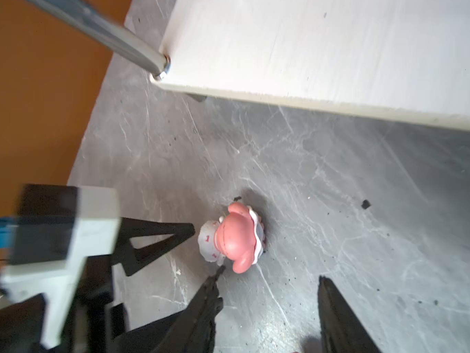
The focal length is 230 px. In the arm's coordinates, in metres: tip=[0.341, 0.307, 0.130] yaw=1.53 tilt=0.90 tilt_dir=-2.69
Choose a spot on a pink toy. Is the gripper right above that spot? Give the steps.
Pink toy: pixel (232, 238)
Going straight down, the gripper lands at: (338, 260)
Gap right in the image ~ -0.081 m
Gap up in the image ~ 0.017 m
Image right, in the arm's axes = (cos(yaw), sin(yaw)) = (cos(1.53), sin(1.53)) = (0.041, 0.999)
Image up, in the arm's axes = (-sin(yaw), cos(yaw)) = (-0.999, 0.041)
Move = gap right * image right + gap up * image up = -0.081 * (0.041, 0.999) + 0.017 * (-0.999, 0.041) = (-0.020, -0.080) m
Goal = tip + move = (0.341, 0.307) + (-0.020, -0.080) = (0.321, 0.227) m
Distance to move = sqrt((-0.020)**2 + (-0.080)**2) = 0.082 m
Lined up (within 0.02 m)? 0.082 >= 0.02, so no
